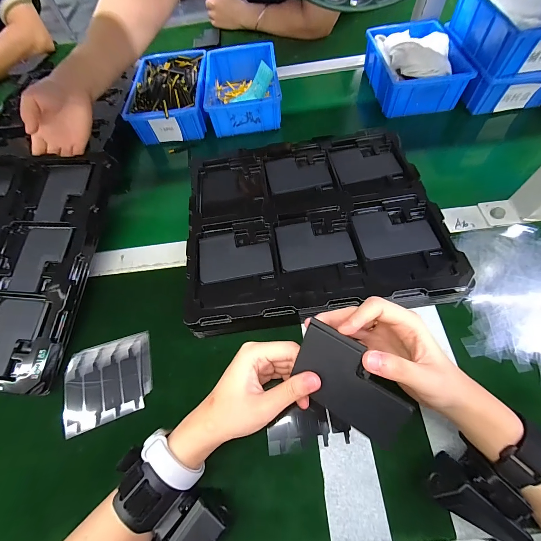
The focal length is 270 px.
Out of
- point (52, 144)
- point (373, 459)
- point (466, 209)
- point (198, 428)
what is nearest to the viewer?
point (198, 428)

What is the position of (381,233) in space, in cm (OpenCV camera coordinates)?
(13.9, -4.7, 33.7)

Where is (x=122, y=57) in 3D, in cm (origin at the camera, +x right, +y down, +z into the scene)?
(-24.3, -34.8, 44.1)

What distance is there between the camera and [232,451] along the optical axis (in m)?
0.27

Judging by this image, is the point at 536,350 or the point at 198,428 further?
the point at 536,350

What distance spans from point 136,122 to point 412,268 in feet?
1.69

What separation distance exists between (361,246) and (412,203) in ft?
0.31

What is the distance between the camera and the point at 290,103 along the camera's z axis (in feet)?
2.49

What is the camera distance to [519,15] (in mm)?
418

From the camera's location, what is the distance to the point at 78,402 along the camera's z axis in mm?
302

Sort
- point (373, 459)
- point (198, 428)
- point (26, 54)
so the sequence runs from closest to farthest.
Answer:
point (198, 428) < point (373, 459) < point (26, 54)

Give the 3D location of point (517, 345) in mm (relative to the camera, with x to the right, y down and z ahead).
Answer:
(272, 82, 297)

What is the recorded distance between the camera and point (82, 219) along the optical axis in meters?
0.37

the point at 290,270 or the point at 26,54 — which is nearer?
the point at 290,270

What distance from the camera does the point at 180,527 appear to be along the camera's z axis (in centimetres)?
21.6

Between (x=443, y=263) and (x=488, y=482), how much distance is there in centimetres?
20.0

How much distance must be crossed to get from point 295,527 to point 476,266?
1.160ft

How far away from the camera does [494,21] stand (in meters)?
0.42

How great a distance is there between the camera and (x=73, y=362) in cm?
32.3

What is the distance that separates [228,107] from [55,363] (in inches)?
18.21

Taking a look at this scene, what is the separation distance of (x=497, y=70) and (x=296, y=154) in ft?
1.14

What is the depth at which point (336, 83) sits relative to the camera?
740mm

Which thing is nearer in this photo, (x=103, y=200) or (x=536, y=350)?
(x=536, y=350)
